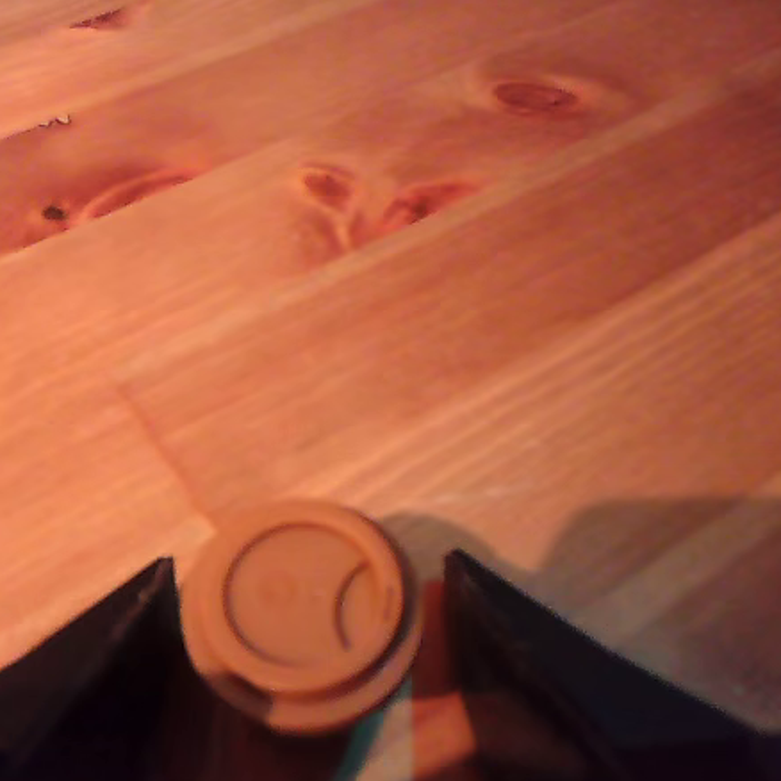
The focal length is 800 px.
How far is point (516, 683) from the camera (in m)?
0.095
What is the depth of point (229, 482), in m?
0.151
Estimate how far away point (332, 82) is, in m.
0.233
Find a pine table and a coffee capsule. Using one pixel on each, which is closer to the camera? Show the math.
Pine table: at (234, 236), depth ≈ 19.3 cm
Coffee capsule: at (304, 614), depth ≈ 10.2 cm
Compare the depths: 10.2 < 19.3
Answer: coffee capsule
